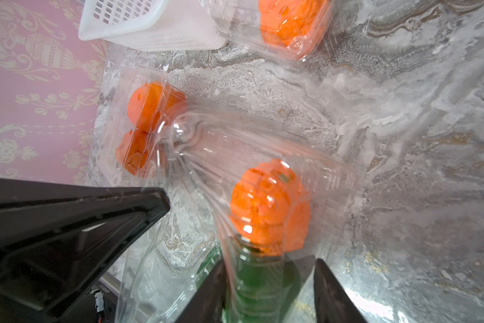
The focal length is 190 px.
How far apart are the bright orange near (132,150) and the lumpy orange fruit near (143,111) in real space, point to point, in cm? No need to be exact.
about 5cm
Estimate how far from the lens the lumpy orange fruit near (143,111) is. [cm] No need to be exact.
about 25cm
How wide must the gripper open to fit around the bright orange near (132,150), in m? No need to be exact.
about 0.05m
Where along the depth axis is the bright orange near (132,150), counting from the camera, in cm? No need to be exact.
about 26cm
